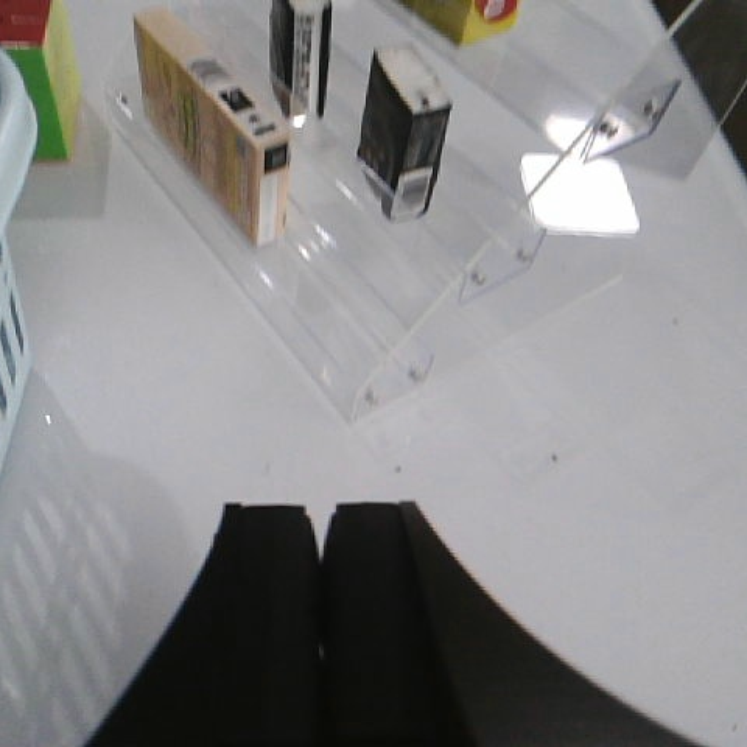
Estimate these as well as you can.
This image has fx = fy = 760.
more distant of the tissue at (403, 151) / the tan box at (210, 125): The tan box.
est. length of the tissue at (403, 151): 8.1 centimetres.
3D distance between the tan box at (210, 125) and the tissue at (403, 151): 14.3 centimetres.
